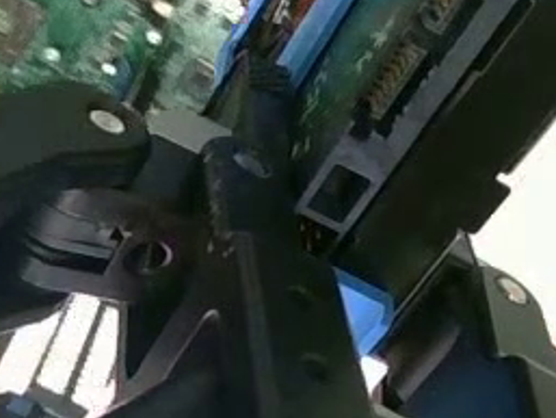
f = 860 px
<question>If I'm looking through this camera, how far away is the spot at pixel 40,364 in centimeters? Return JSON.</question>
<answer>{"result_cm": 48.0}</answer>
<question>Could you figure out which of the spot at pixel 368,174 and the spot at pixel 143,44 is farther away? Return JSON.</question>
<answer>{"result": "spot at pixel 143,44"}</answer>
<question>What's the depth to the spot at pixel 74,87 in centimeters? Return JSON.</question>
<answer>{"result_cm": 11.1}</answer>
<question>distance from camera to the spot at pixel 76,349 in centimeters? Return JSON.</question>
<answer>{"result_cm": 50.0}</answer>
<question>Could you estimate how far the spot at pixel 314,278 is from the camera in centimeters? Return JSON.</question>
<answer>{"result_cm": 9.4}</answer>
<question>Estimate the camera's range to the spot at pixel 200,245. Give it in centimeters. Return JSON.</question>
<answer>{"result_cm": 10.7}</answer>
